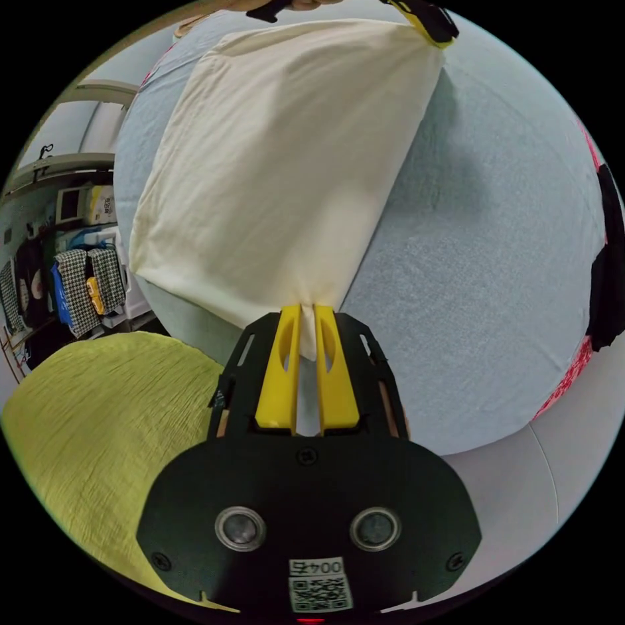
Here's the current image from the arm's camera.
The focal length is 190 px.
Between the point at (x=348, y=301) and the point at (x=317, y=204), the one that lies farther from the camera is the point at (x=348, y=301).
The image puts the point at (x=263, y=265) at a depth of 243 millimetres.
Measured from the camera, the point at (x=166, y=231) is 238 millimetres away.
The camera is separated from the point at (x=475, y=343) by 239 millimetres.
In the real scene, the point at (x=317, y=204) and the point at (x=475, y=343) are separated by 326 millimetres, point to point.
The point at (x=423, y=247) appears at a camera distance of 209 millimetres.
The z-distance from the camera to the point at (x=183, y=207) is 217 millimetres.
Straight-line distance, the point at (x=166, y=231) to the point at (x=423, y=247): 394 millimetres.
